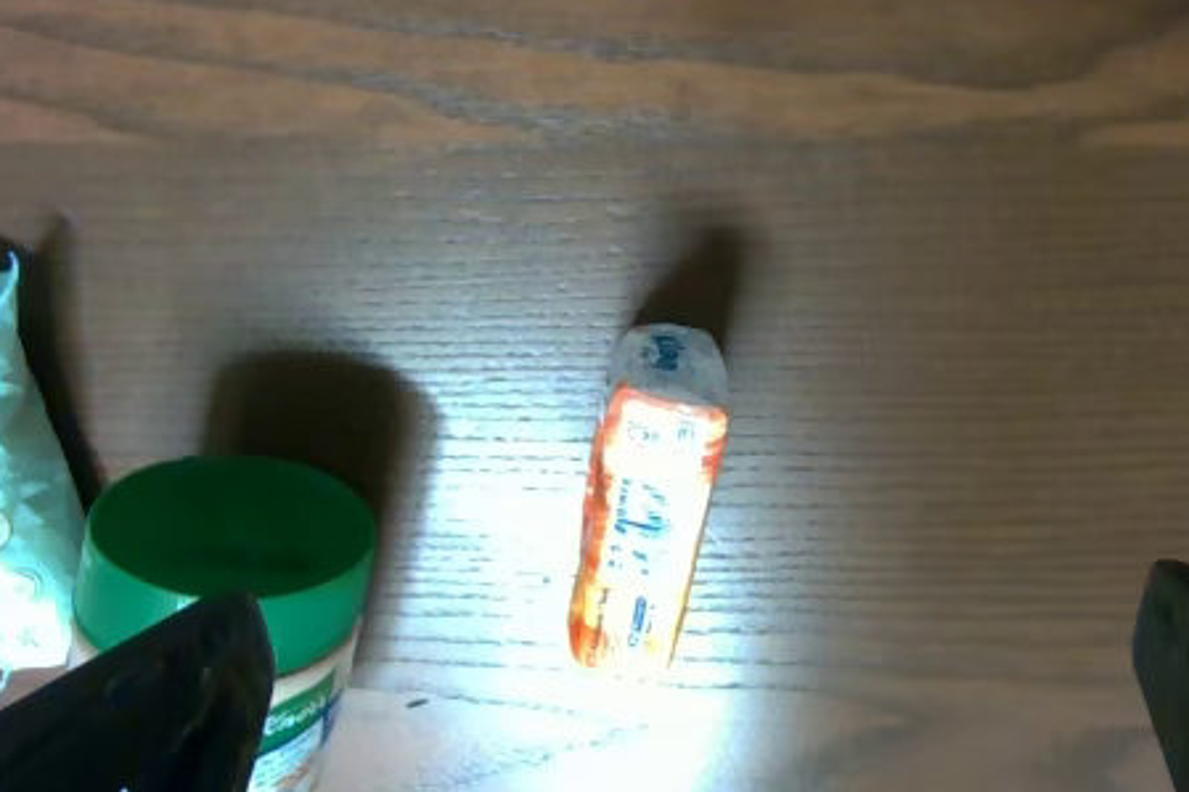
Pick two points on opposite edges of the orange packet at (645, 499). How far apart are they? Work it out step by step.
Physical size ≈ 2.8 cm
Edge pixels: (588, 487), (707, 513)
Size in the image = sqrt((707 - 588)^2 + (513 - 487)^2) = 122 px
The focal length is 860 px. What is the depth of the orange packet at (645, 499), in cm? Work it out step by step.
Distance = focal length * physical size / size in the image = 860 * 2.8 / 122 = 19.7 cm
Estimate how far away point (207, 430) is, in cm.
24.5
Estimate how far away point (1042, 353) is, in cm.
23.7
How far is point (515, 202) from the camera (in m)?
0.226
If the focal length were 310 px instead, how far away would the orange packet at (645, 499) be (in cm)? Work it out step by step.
Distance = focal length * physical size / size in the image = 310 * 2.8 / 122 = 7.1 cm
